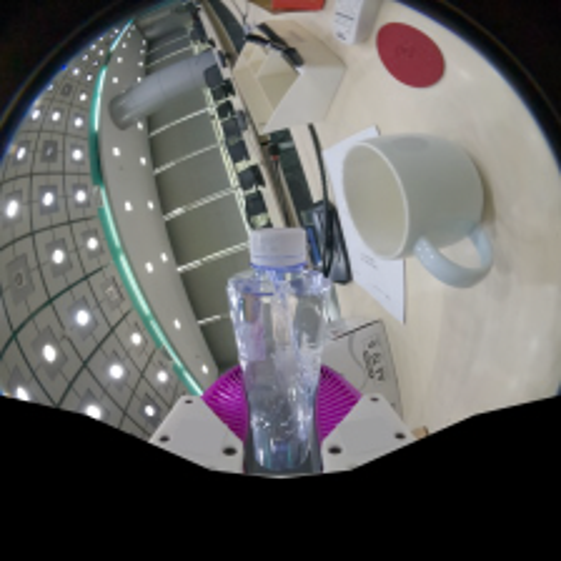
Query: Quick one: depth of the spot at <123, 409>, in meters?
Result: The spot at <123, 409> appears at a camera distance of 1.56m.
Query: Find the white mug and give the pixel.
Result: <414, 206>
